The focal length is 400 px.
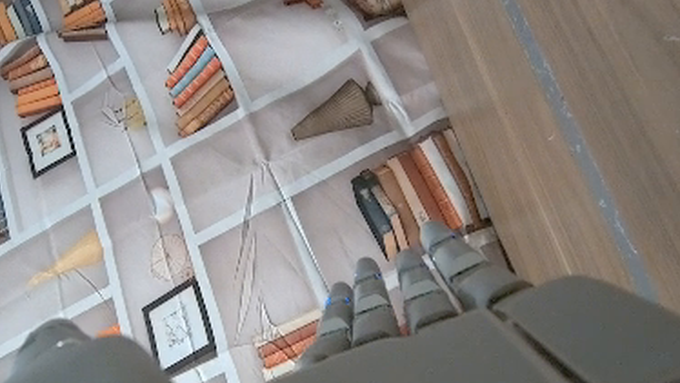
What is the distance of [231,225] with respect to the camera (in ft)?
1.94

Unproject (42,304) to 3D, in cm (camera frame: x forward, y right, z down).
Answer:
(61.5, -48.4, 16.9)

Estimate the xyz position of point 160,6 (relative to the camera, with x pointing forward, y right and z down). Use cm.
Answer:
(72.9, -31.6, -29.5)

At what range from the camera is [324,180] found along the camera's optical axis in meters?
0.59

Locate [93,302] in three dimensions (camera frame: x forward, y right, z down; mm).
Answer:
(597, -386, 160)

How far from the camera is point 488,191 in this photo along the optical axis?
0.52 meters

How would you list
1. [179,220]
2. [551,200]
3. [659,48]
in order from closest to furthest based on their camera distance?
1. [659,48]
2. [551,200]
3. [179,220]

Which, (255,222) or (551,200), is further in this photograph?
(255,222)

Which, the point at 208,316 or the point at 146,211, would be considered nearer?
the point at 208,316

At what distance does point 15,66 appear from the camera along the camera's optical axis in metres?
0.79

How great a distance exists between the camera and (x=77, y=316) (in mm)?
594

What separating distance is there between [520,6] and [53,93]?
0.80 meters

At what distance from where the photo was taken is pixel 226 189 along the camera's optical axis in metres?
0.61

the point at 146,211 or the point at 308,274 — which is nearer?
the point at 308,274

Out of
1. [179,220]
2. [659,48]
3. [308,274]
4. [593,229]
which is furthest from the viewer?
[179,220]

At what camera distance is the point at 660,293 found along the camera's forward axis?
0.25m

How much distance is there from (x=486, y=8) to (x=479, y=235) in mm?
257

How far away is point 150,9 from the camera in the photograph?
73.8 centimetres

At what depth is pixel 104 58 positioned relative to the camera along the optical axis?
737 millimetres

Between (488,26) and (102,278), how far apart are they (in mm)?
610

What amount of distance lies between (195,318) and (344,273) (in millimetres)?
226

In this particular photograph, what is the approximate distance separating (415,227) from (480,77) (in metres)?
0.19

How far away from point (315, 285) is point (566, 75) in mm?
365
